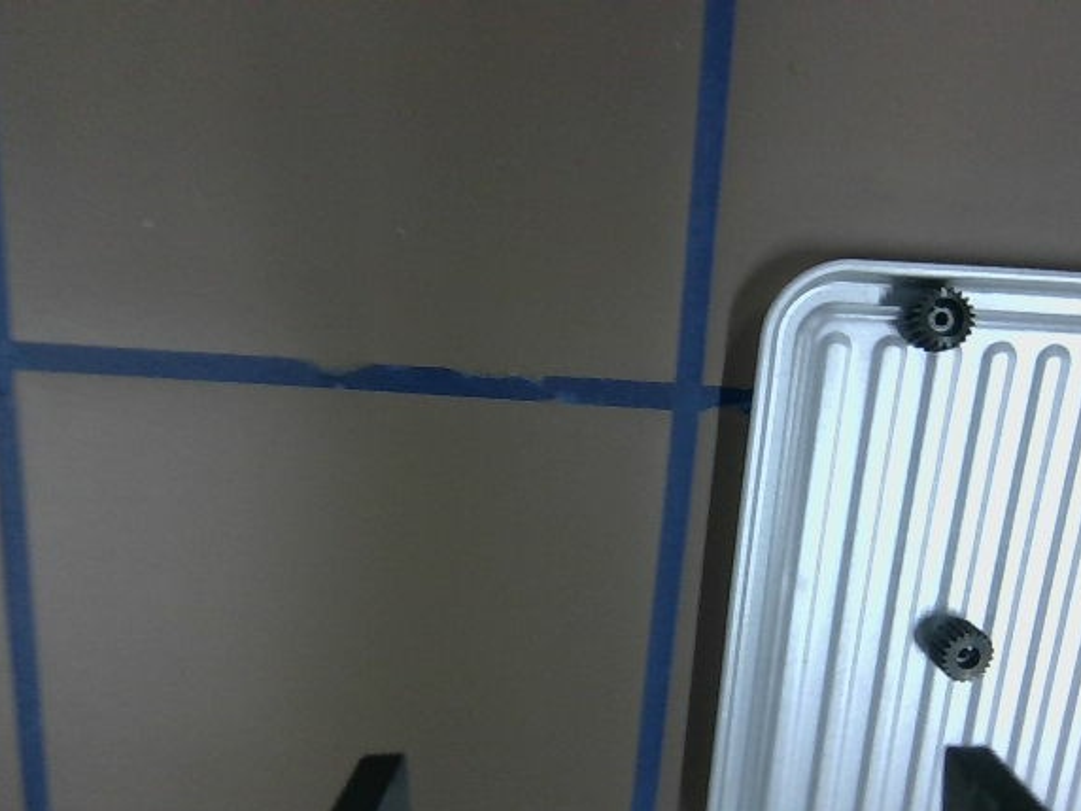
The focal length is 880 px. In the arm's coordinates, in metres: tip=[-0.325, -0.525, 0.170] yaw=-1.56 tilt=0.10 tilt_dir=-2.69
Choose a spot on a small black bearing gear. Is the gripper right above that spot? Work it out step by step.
Small black bearing gear: pixel (934, 320)
Where the gripper would land: (618, 519)
Error right in the image ≈ 0.111 m
Error up in the image ≈ 0.072 m
Image right, in the arm's axes = (cos(yaw), sin(yaw)) = (cos(-1.56), sin(-1.56)) = (0.011, -1.000)
Image up, in the arm's axes = (-sin(yaw), cos(yaw)) = (1.000, 0.011)
Move = error right × image right + error up × image up = 0.111 × (0.011, -1.000) + 0.072 × (1.000, 0.011) = (0.073, -0.110) m
Goal = tip + move = (-0.325, -0.525) + (0.073, -0.110) = (-0.252, -0.635) m
Length of the move = √(0.073² + (-0.110)²) = 0.132 m
Lined up (within 0.02 m)? 0.132 ≥ 0.02, so no
